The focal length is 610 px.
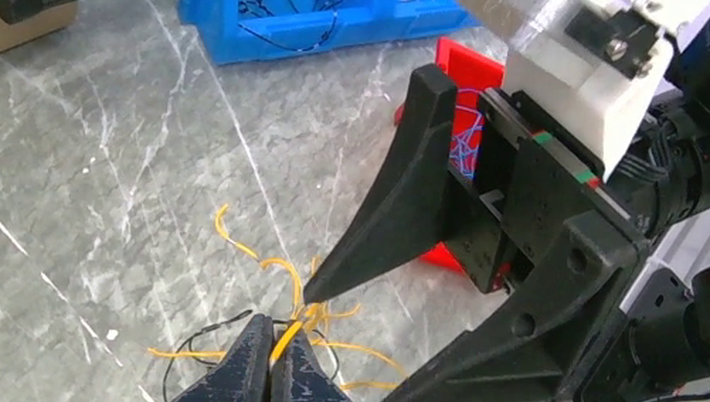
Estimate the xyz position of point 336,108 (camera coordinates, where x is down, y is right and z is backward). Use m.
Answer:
(-0.081, -0.018, -0.550)

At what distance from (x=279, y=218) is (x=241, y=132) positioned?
0.080 metres

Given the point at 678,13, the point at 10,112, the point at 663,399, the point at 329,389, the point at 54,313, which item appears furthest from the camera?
the point at 663,399

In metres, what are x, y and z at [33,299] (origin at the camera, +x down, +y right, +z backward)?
(0.062, -0.205, -0.369)

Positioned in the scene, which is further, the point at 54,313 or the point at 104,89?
the point at 104,89

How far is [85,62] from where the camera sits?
1.523 feet

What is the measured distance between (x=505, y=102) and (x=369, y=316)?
255 mm

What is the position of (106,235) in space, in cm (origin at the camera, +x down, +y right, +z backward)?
(2.4, -17.1, -40.9)

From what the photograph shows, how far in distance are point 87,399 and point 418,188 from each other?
0.244 meters

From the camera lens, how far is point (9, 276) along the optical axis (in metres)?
0.369

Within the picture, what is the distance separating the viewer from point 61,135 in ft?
1.407

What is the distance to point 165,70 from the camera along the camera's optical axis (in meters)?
0.493

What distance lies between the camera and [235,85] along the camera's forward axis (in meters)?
0.515

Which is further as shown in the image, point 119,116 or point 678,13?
point 119,116

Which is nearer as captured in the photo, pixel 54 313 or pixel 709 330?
pixel 54 313

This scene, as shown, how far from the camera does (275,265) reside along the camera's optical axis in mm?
452

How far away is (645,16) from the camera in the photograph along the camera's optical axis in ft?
0.588

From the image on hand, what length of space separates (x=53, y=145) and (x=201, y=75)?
136 millimetres

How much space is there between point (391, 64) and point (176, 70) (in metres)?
0.211

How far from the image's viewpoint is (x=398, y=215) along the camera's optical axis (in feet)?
0.928

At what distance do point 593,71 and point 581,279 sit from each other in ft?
0.213

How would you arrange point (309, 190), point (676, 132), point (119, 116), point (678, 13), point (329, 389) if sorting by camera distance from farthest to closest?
point (309, 190)
point (119, 116)
point (676, 132)
point (678, 13)
point (329, 389)

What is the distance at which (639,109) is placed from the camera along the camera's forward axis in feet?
0.681
